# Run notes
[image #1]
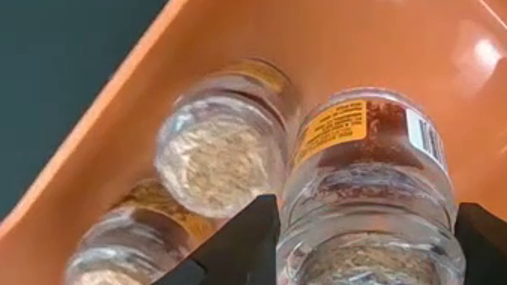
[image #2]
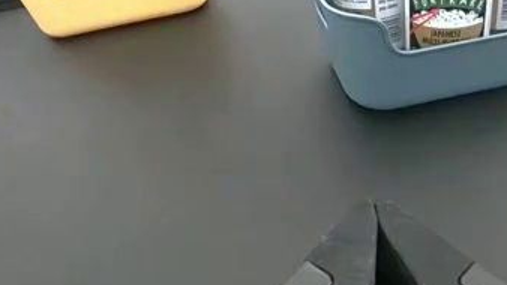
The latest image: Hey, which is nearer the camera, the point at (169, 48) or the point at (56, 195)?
the point at (56, 195)
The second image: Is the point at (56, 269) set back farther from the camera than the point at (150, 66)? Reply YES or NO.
NO
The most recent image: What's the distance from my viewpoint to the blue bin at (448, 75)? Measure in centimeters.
30.8 cm
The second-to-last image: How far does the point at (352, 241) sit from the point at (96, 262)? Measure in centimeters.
9.9 cm
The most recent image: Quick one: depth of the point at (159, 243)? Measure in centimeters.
27.6 cm
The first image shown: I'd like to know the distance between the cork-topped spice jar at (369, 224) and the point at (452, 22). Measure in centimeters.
10.7 cm
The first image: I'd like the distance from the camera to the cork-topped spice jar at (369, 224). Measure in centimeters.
8.8 cm
